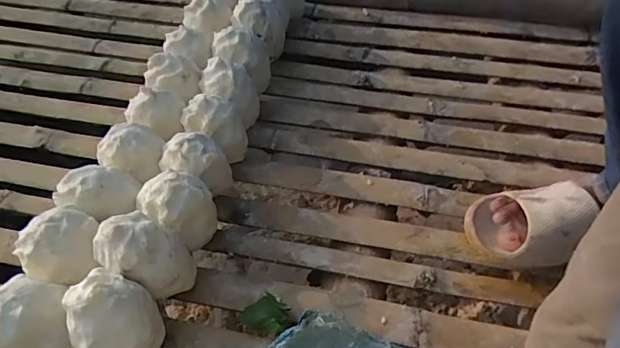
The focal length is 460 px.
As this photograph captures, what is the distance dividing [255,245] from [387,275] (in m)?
0.172

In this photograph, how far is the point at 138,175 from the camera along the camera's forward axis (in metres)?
0.598

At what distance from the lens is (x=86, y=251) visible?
499mm

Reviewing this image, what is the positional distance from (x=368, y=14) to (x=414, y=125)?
0.342 meters

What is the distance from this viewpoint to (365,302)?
0.549m

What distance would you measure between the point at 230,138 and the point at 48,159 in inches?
11.50

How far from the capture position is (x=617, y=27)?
16.93 inches

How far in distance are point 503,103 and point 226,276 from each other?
0.547 meters

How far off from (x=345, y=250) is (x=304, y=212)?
79 mm

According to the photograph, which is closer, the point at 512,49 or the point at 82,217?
the point at 82,217

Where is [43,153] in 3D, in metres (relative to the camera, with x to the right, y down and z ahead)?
(-0.406, -0.031, 0.706)

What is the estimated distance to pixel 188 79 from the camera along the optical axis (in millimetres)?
694

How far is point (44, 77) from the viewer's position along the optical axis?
825mm

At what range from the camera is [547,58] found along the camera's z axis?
34.39 inches

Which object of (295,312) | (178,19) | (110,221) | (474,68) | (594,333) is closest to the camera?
(594,333)

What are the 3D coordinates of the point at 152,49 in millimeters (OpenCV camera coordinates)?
(-307, -242, 899)

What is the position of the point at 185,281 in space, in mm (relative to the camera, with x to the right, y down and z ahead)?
(-140, 121, 520)

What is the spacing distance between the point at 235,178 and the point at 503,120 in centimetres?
44.6

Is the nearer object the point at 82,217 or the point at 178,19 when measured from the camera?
the point at 82,217

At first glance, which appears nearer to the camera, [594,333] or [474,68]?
[594,333]

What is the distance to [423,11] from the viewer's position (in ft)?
3.084

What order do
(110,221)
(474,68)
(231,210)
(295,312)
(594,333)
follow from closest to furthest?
(594,333) < (110,221) < (295,312) < (231,210) < (474,68)

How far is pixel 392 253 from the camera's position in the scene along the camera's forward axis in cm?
59.8
